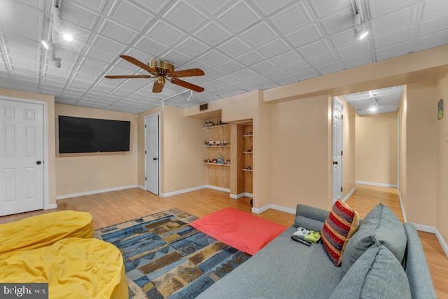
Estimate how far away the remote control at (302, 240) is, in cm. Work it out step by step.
Edges: (291, 236), (311, 245)
True size across the view ≈ 20.9 cm
Size in the image = √((311 - 291)² + (245 - 236)²) = 22 px
Focal length ≈ 190 px
Depth = focal length · true size / size in the image = 190 · 20.9 / 22 = 180.5 cm
